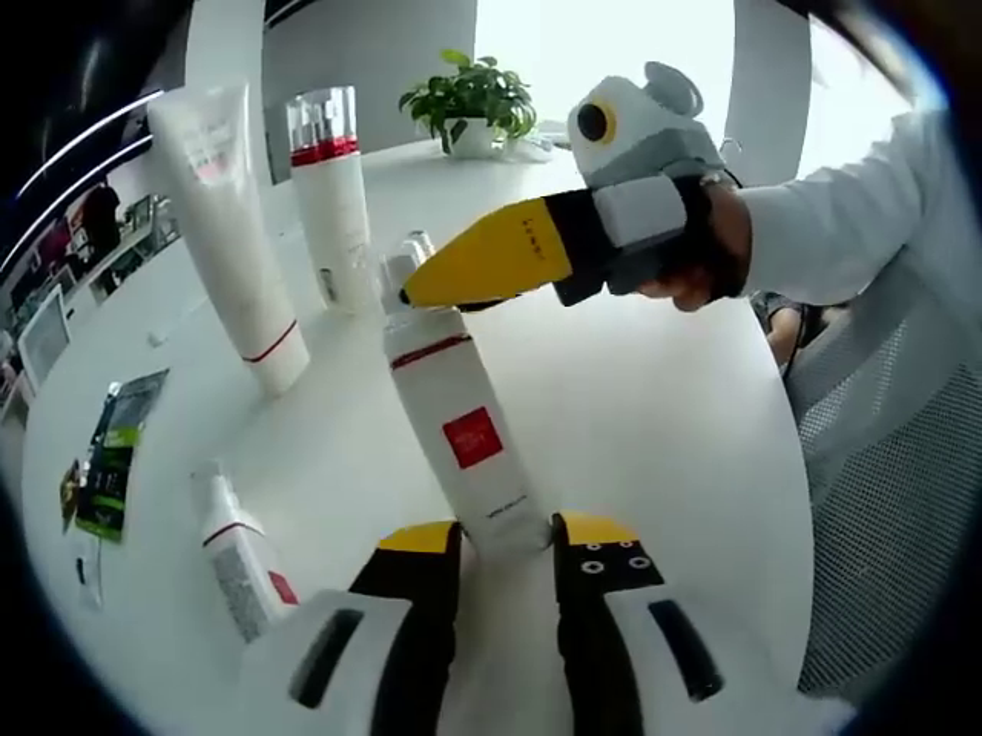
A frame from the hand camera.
Input: Set the gripper width for the red square label near x=465, y=431: how wide is it? If it isn't there, say 'None'.
Output: I'd put it at 0.6 inches.
Input: Report the depth value at the white table near x=675, y=430. If it isn't there, say 'None'.
Output: 6.4 inches.
Input: Where in the image do you see the potted plant, and how far from the camera (in inches)? If it isn't there, say 'None'.
Output: x=473, y=95, 24.6 inches
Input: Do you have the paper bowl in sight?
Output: No.
